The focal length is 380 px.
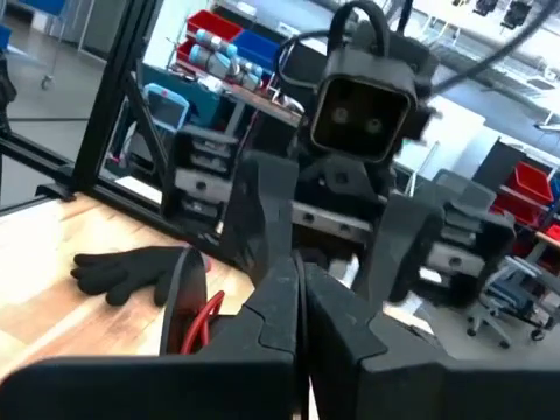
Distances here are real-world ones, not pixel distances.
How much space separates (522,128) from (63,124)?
520.5 centimetres

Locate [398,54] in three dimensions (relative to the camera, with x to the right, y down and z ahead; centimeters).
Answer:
(7.3, -9.7, 23.7)

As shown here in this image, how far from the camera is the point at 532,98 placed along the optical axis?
15.615 ft

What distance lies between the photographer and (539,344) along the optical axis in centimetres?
349.8

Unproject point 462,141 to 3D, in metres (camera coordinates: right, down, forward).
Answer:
(2.169, -0.812, 4.580)

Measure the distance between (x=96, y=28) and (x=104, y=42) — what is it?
0.196 meters

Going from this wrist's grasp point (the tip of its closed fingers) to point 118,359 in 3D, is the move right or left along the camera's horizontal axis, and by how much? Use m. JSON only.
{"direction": "left", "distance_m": 0.021}

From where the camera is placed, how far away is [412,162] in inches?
181.71

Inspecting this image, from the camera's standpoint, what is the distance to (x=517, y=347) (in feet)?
10.624

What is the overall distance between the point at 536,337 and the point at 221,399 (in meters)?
4.451

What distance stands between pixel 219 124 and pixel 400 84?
2.427 metres

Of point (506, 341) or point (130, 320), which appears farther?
point (506, 341)

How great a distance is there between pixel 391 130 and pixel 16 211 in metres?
0.554

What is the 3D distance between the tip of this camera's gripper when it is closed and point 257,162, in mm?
86

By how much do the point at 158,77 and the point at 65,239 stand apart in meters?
2.074

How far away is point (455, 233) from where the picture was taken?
0.208m

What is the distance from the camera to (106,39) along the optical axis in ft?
16.457

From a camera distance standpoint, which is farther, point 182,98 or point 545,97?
point 545,97

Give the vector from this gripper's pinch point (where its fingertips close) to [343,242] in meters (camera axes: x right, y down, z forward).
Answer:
(0.030, -0.001, 0.104)

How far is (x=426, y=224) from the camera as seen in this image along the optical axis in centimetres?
18.2

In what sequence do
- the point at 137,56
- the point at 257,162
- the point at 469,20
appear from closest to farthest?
the point at 257,162 → the point at 137,56 → the point at 469,20

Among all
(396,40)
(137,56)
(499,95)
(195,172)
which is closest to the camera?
(195,172)

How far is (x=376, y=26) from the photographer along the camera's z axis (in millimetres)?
225

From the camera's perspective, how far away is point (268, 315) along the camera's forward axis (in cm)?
7.1

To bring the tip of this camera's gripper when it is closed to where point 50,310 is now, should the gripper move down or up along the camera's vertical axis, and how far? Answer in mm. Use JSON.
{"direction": "down", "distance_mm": 90}

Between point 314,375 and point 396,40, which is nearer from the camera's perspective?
point 314,375

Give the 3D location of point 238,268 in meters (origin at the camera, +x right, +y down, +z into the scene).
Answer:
(-0.075, 0.106, 0.675)
